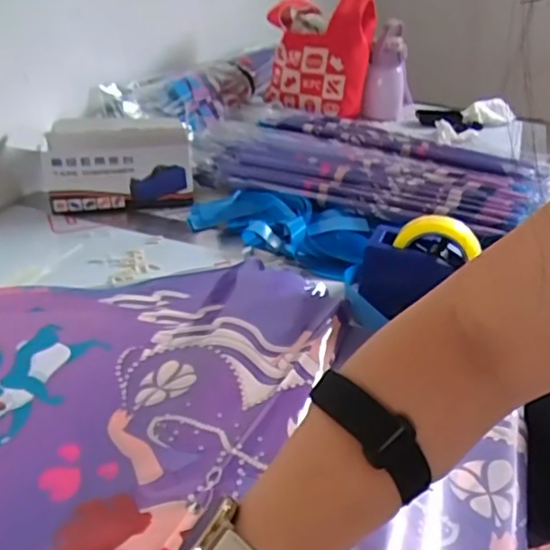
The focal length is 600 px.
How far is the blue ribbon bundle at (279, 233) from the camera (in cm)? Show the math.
Opposite edges: (193, 205), (361, 260)
Real size ≈ 26.2 cm
Apparent size = √((361 − 193)² + (260 − 205)²) = 177 px
Depth = focal length × real size / apparent size = 600 × 26.2 / 177 = 88.8 cm
